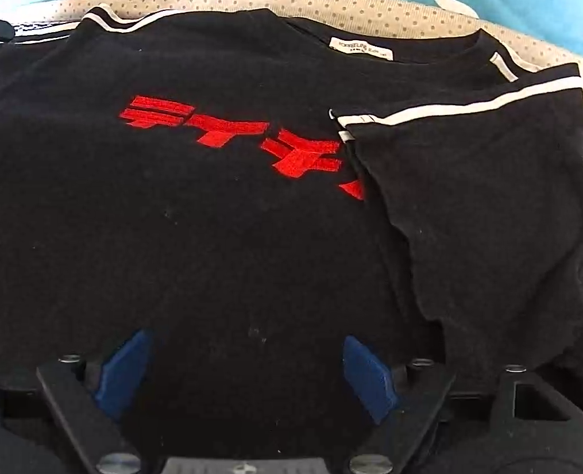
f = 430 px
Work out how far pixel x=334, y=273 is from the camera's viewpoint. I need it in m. about 0.179 m
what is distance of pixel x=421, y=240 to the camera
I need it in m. about 0.185 m
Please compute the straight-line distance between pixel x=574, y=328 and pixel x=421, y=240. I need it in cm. about 8.1 cm
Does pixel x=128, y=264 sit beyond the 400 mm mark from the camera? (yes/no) no
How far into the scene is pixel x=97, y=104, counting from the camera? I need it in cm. about 23.9 cm
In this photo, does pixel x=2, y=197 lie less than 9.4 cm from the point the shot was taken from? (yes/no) no
